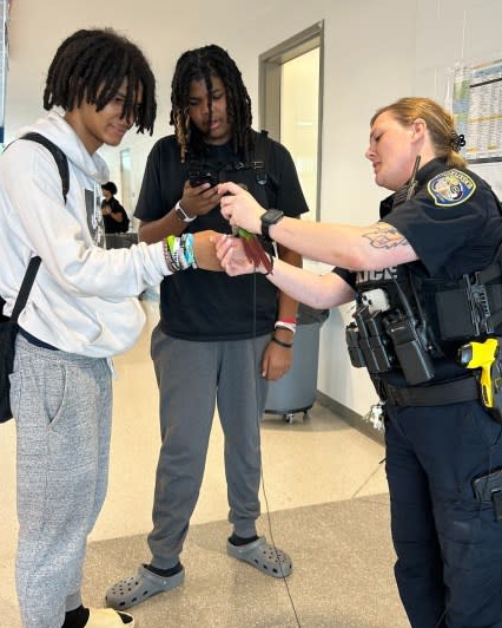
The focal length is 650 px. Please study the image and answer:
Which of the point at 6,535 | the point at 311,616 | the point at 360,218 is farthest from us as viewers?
the point at 360,218

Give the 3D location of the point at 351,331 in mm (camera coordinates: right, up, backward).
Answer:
(227, -39, -1442)

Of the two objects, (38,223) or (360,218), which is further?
(360,218)

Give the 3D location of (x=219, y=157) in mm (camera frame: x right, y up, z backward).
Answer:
(-100, 506, -2118)

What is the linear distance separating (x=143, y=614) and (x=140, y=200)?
136cm

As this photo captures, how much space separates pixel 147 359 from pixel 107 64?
4390mm

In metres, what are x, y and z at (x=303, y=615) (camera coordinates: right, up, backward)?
(0.17, -0.99, -2.08)

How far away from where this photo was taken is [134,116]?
162 cm

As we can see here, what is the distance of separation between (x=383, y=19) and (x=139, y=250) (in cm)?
260

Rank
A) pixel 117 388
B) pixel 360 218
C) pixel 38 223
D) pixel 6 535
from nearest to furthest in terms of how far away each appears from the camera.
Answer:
pixel 38 223
pixel 6 535
pixel 360 218
pixel 117 388

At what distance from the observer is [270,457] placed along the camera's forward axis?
3.48m

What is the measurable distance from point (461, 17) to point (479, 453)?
225cm

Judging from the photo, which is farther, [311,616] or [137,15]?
[137,15]

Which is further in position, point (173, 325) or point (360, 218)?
point (360, 218)

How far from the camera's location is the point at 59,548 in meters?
1.60

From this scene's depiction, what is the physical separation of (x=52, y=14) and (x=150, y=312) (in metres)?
3.52

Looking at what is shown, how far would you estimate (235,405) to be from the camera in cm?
220

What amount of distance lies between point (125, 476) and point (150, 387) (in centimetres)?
164

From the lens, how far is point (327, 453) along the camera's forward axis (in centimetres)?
353

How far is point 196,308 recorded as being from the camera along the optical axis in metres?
2.08

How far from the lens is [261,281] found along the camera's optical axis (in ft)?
7.02

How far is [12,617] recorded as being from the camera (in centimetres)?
211

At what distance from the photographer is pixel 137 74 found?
1.58 metres
